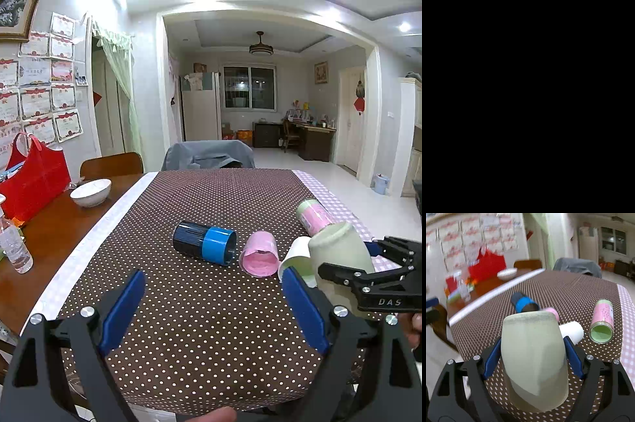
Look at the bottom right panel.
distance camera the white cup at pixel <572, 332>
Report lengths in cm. 20 centimeters
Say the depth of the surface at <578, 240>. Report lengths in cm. 241 centimeters
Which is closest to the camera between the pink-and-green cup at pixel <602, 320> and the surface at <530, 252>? the pink-and-green cup at pixel <602, 320>
